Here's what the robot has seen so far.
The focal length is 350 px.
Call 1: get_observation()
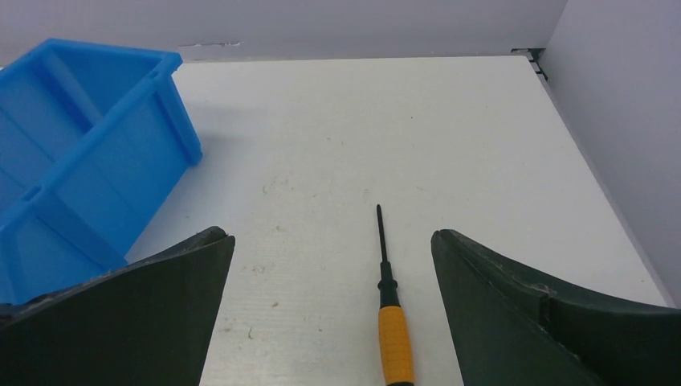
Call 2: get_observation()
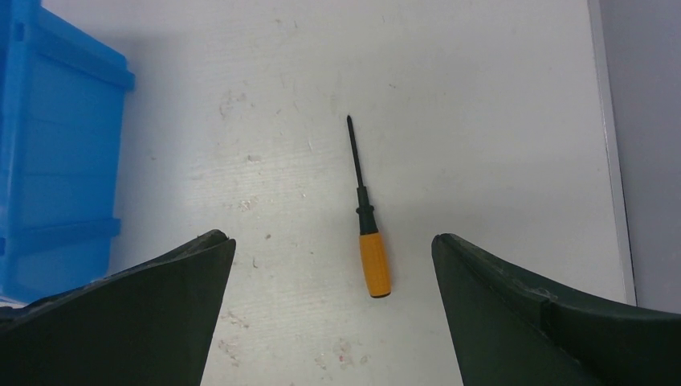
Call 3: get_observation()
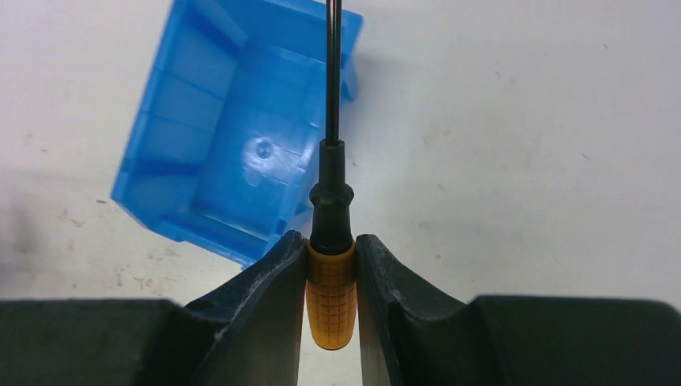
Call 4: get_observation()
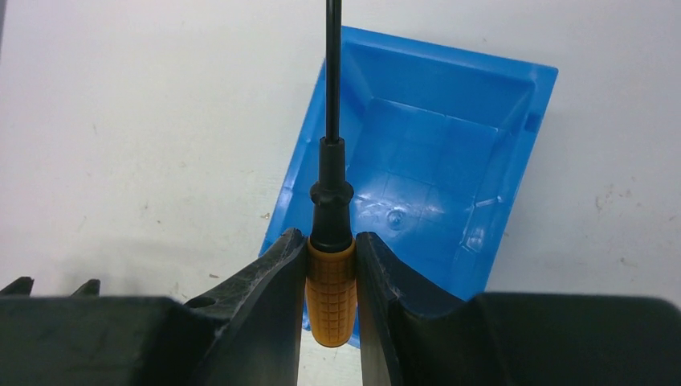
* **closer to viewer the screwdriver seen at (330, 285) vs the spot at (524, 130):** the screwdriver seen at (330, 285)
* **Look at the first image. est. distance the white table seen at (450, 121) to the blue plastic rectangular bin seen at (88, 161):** 36 centimeters
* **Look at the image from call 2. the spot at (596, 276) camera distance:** 31 centimeters
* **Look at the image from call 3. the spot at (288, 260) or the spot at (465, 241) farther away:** the spot at (465, 241)
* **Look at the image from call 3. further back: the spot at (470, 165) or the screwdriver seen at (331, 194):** the spot at (470, 165)
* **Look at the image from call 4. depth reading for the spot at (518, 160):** 22 centimeters
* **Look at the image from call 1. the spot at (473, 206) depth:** 34 centimeters
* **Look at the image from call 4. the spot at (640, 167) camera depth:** 29 centimeters
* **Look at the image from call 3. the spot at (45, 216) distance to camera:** 42 centimeters
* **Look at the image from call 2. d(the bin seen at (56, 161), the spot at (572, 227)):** 43 centimeters
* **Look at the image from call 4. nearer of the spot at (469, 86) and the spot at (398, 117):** the spot at (469, 86)
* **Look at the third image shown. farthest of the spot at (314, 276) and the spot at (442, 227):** the spot at (442, 227)
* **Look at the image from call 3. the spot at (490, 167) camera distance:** 36 centimeters
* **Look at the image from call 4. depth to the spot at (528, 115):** 22 centimeters
